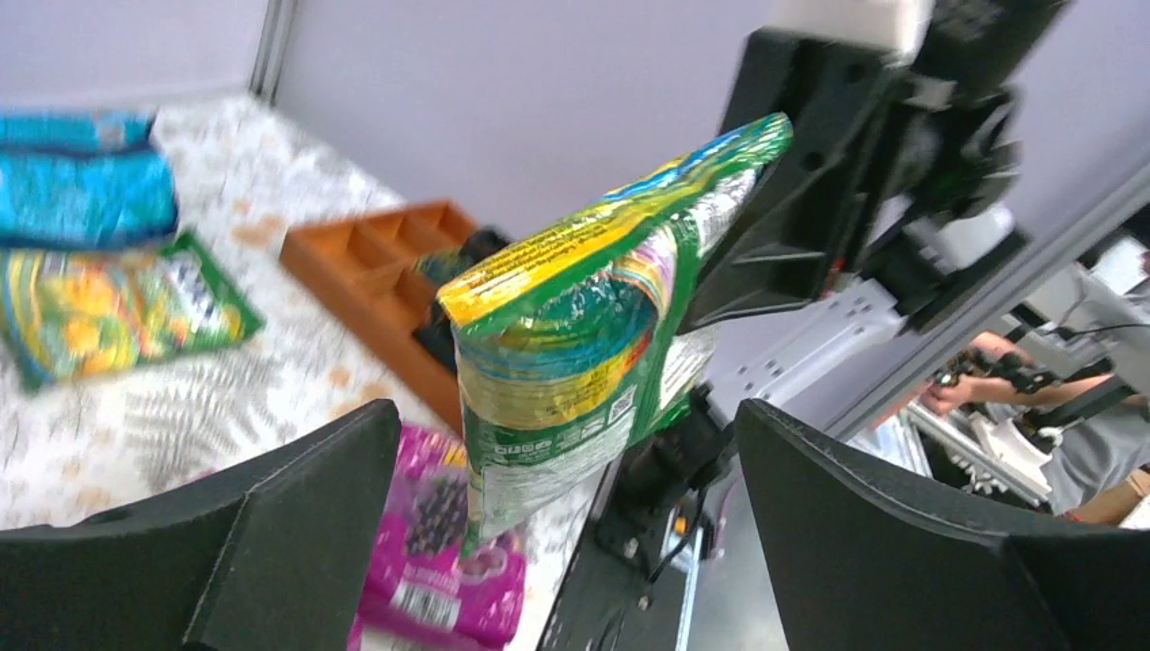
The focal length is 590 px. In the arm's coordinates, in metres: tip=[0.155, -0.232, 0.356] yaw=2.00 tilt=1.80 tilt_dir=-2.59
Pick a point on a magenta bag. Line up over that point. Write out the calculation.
Magenta bag: at (445, 600)
Spot straight below the gripper: (564, 412)
Gap right in the picture: about 0.055 m (measured in the arm's xy plane; from this camera angle, the point appears left of the landing spot)
Gap up in the picture: about 0.109 m (measured in the arm's xy plane; from this camera angle, the point appears below the landing spot)
Picture right, in the arm's axes = (cos(yaw), sin(yaw)) = (cos(2.00), sin(2.00)) = (-0.416, 0.909)
Picture up, in the arm's axes = (-sin(yaw), cos(yaw)) = (-0.909, -0.416)
Move = gap right * picture right + gap up * picture up = 0.055 * (-0.416, 0.909) + 0.109 * (-0.909, -0.416) = (-0.122, 0.005) m
Goal = tip + move = (0.155, -0.232) + (-0.122, 0.005) = (0.033, -0.227) m
Distance to move = sqrt((-0.122)^2 + 0.005^2) = 0.122 m
Lined up to begin with (within 0.02 m)? 0.122 >= 0.02, so no
